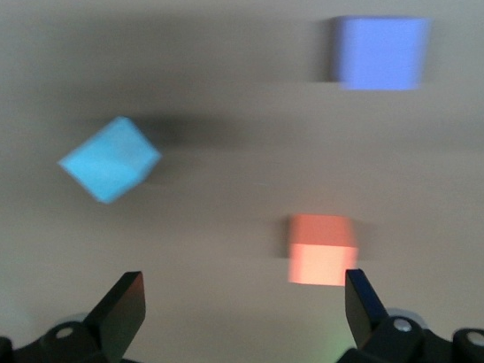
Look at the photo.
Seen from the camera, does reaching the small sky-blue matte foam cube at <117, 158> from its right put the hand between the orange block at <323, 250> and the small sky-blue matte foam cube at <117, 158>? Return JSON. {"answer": "yes"}
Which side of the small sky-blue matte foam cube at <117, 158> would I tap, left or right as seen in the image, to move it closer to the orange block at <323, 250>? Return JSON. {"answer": "left"}
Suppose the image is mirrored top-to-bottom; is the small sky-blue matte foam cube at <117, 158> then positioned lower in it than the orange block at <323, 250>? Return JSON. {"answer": "yes"}
